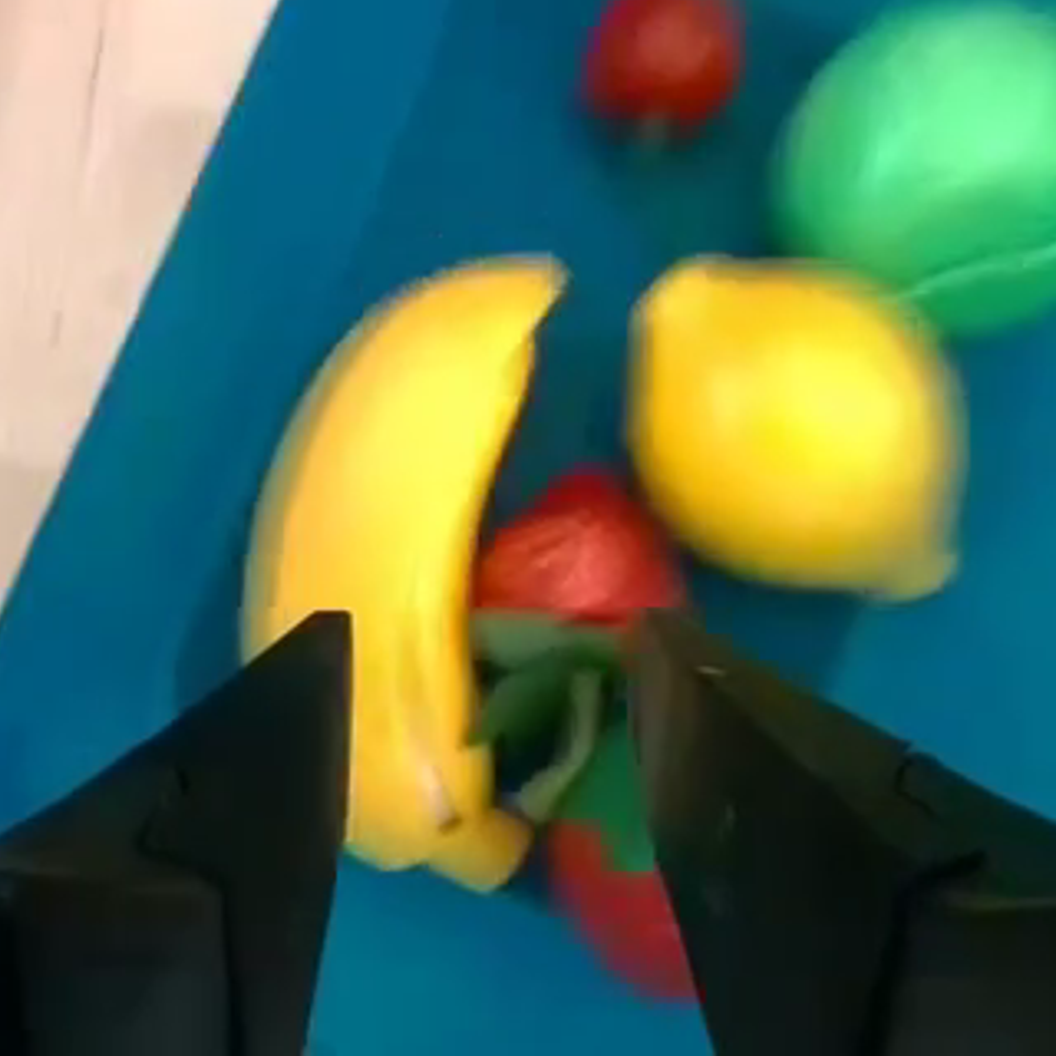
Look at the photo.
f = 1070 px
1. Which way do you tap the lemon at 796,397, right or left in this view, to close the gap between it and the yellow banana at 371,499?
left
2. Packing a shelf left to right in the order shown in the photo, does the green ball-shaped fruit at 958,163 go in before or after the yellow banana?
after
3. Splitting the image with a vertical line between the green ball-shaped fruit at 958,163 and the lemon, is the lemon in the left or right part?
left
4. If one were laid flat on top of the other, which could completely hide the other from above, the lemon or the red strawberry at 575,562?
the lemon
